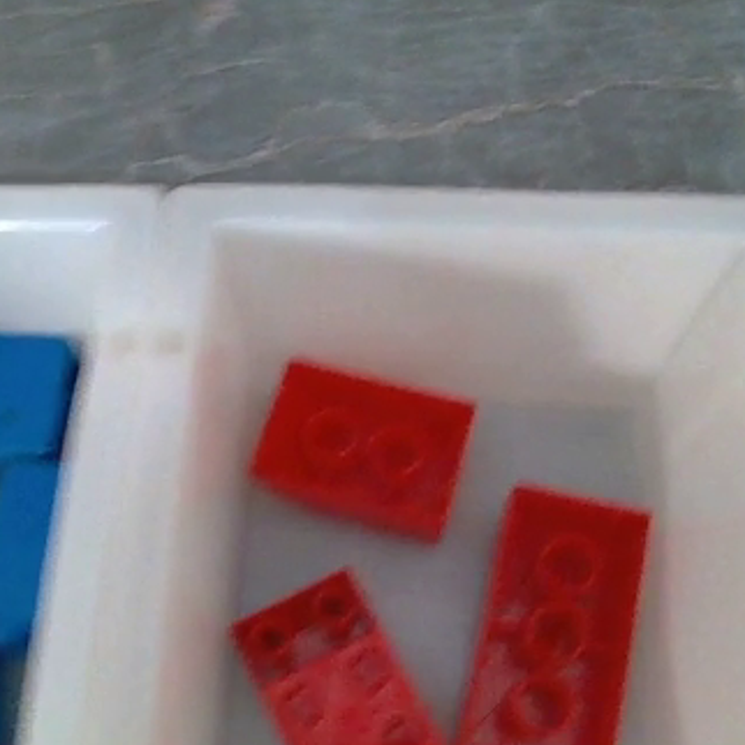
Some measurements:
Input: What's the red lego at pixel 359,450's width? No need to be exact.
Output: That'd be about 33 mm.
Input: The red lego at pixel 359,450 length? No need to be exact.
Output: It's 47 mm long.
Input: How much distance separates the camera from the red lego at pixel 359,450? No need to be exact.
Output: About 216 mm.
